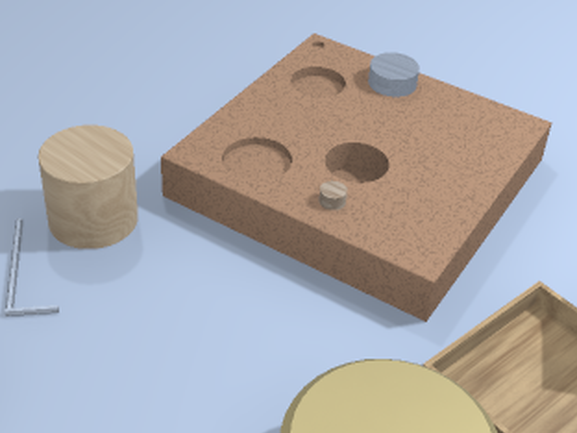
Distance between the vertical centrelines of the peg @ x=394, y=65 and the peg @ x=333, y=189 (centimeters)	11.3
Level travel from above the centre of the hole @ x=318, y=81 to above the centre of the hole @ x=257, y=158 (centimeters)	8.0
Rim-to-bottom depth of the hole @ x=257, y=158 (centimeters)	0.5
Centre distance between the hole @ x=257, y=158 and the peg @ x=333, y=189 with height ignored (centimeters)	4.9
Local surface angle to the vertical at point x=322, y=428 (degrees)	90
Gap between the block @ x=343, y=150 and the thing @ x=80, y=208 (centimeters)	1.6
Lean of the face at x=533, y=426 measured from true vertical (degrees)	90
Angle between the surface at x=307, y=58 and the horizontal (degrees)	2
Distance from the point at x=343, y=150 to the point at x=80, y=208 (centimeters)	14.1
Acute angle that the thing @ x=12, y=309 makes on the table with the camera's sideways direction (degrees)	82
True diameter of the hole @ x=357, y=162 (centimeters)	3.3
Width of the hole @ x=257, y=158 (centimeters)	3.6
